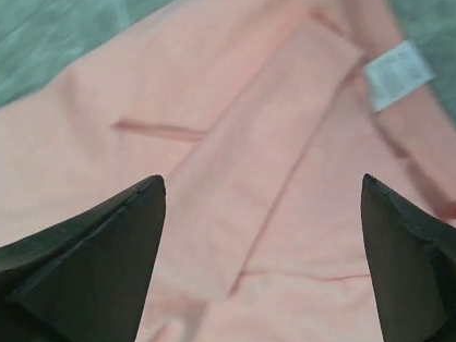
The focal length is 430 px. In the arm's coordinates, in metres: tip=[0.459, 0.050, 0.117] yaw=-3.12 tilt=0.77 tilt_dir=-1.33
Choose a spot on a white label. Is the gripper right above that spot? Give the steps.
White label: pixel (399, 71)
Spot straight below the gripper: (307, 142)
Offset right in the image ≈ 0.051 m
Offset up in the image ≈ 0.041 m
Image right, in the arm's axes = (cos(yaw), sin(yaw)) = (cos(-3.12), sin(-3.12)) = (-1.000, -0.022)
Image up, in the arm's axes = (-sin(yaw), cos(yaw)) = (0.022, -1.000)
Move = offset right × image right + offset up × image up = 0.051 × (-1.000, -0.022) + 0.041 × (0.022, -1.000) = (-0.050, -0.042) m
New position = tip + move = (0.459, 0.050) + (-0.050, -0.042) = (0.409, 0.008) m
Distance to move = √((-0.050)² + (-0.042)²) = 0.065 m
Lined up (within 0.02 m)? 0.065 ≥ 0.02, so no
